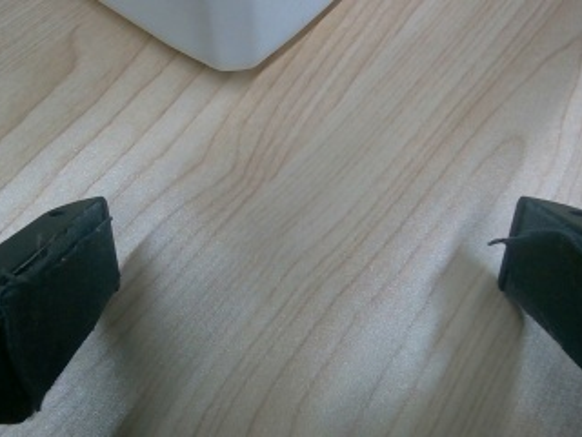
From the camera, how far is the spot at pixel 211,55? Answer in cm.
Maybe 11.6 cm.
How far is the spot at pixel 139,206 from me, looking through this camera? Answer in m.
It's about 0.112 m away.
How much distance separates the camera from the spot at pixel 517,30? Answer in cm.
The camera is 13.7 cm from the spot at pixel 517,30.
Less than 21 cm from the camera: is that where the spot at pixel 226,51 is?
yep
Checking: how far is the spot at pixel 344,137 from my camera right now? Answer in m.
The spot at pixel 344,137 sits about 0.121 m away.
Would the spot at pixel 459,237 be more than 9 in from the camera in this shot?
nope
